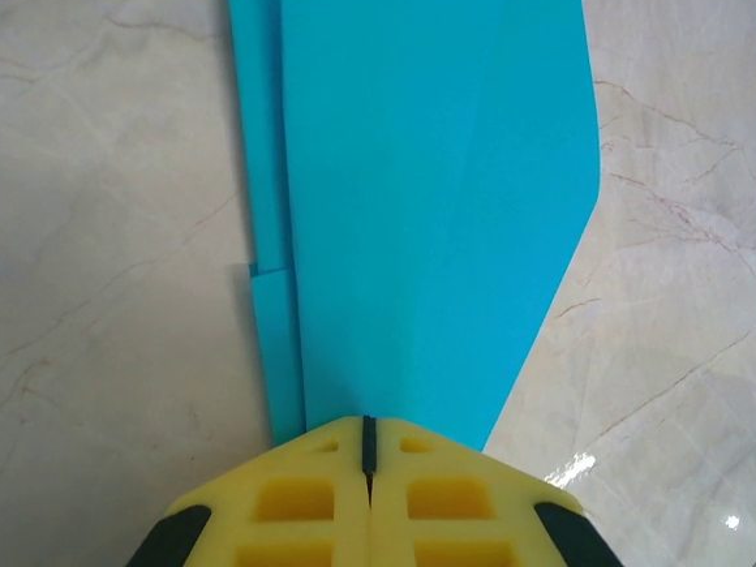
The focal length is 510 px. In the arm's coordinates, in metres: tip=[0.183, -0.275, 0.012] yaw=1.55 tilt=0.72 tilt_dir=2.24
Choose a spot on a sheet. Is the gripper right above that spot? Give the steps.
Sheet: pixel (432, 176)
Spot straight below the gripper: (358, 443)
Gap right in the picture ≈ 0.014 m
Gap up in the picture ≈ 0.050 m
Picture right, in the arm's axes = (cos(yaw), sin(yaw)) = (cos(1.55), sin(1.55)) = (0.021, 1.000)
Picture up, in the arm's axes = (-sin(yaw), cos(yaw)) = (-1.000, 0.021)
Move = gap right × picture right + gap up × picture up = 0.014 × (0.021, 1.000) + 0.050 × (-1.000, 0.021) = (-0.050, 0.015) m
Goal = tip + move = (0.183, -0.275) + (-0.050, 0.015) = (0.133, -0.260) m
Distance to move = √((-0.050)² + 0.015²) = 0.052 m
Lined up (within 0.02 m)? 0.052 ≥ 0.02, so no
